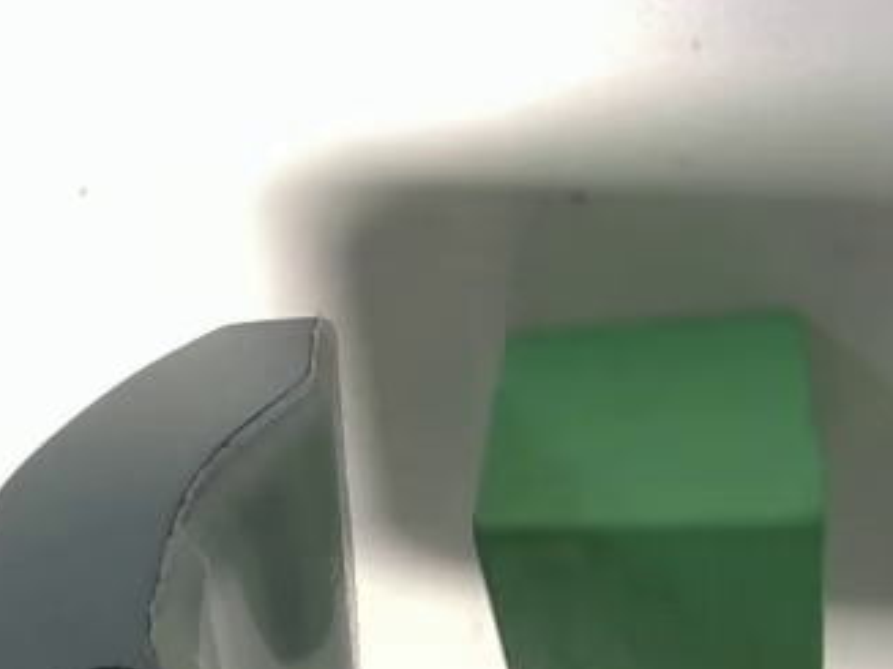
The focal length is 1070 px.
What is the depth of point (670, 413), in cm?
13.4
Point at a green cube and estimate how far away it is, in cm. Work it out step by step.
Pixel: (648, 509)
Edges: (476, 521), (823, 521)
Span in the image = 823 - 476 = 347 px
Physical span ≈ 3.8 cm
Depth = focal length · physical span / span in the image = 1070 · 3.8 / 347 = 11.7 cm
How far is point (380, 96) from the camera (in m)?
0.137
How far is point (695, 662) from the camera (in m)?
0.134
